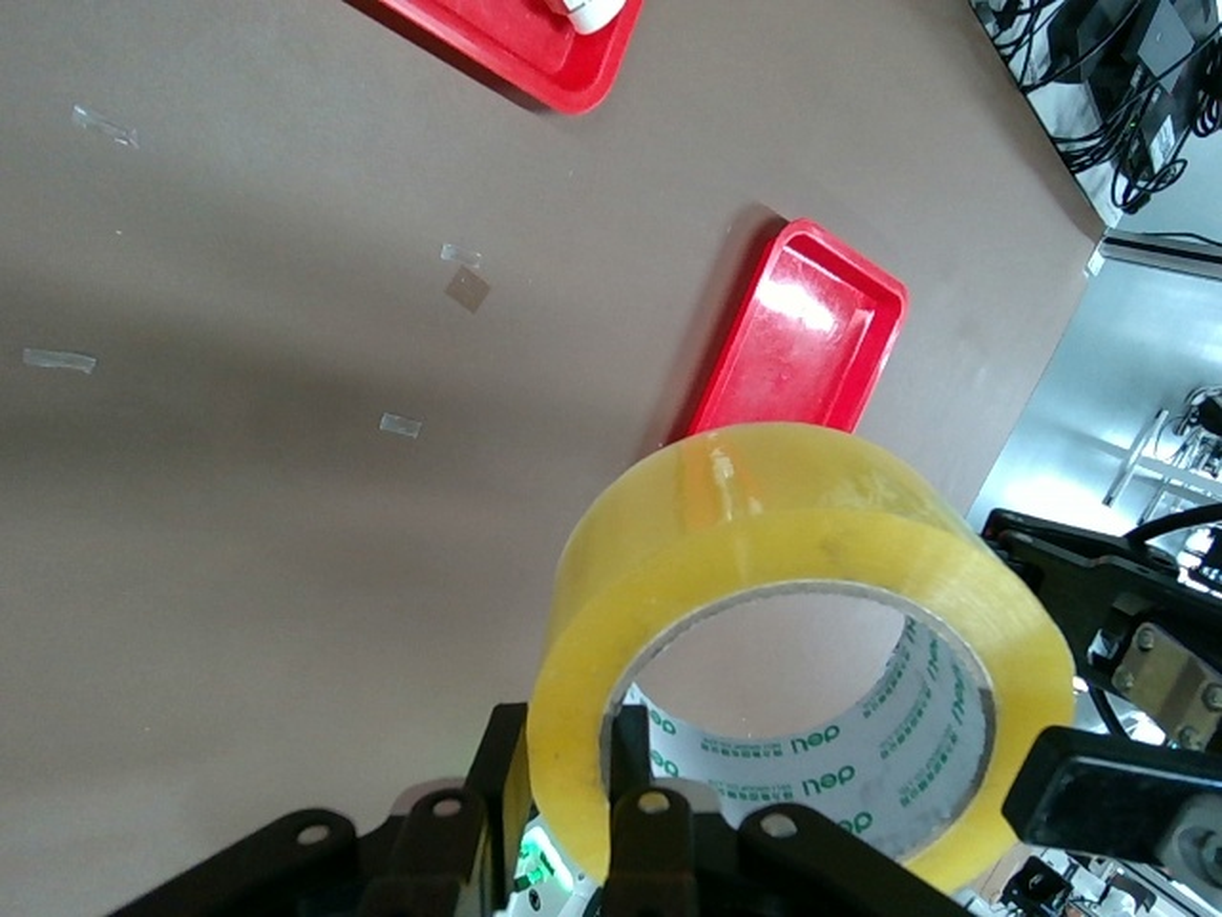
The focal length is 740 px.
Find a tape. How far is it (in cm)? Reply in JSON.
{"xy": [739, 520], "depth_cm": 12.6}
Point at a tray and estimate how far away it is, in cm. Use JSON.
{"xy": [821, 314], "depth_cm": 80.4}
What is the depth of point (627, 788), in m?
0.126
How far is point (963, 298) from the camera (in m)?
0.994
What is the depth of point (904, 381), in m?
0.986
